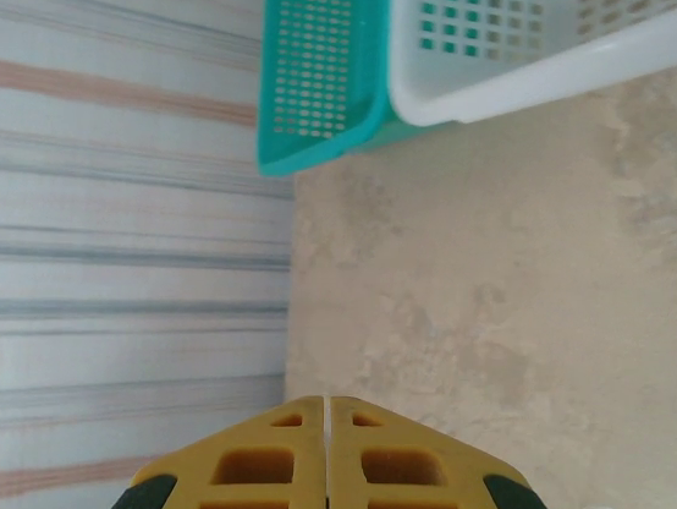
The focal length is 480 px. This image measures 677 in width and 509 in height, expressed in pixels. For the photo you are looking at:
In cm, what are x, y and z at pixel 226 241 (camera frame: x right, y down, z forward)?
(-17.0, -2.0, 72.9)

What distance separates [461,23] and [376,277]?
264mm

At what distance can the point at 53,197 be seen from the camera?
0.624 metres

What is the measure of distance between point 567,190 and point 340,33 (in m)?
0.343

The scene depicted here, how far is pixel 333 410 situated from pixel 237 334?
2.234 feet

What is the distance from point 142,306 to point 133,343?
0.053 meters

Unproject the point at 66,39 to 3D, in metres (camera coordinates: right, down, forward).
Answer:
(-0.361, -0.285, 0.621)

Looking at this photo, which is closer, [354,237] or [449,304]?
[449,304]

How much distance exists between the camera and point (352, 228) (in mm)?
539

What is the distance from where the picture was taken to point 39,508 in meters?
0.633

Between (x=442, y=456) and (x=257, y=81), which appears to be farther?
(x=257, y=81)

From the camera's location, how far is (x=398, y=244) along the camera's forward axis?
1.500 feet

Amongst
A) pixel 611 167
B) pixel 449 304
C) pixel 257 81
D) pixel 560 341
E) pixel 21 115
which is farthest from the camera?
pixel 257 81

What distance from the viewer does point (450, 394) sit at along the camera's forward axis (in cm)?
38.3

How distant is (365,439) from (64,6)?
2.447ft

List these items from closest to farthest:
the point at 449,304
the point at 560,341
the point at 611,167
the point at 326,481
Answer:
the point at 326,481
the point at 611,167
the point at 560,341
the point at 449,304

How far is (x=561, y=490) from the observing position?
11.46 inches

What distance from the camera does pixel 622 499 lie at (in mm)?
259

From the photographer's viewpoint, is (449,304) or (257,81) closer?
(449,304)

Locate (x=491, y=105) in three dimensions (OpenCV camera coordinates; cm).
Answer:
(6.7, -6.5, 21.0)

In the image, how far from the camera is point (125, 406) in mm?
673

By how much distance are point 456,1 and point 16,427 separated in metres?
0.701

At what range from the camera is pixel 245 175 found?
29.06 inches
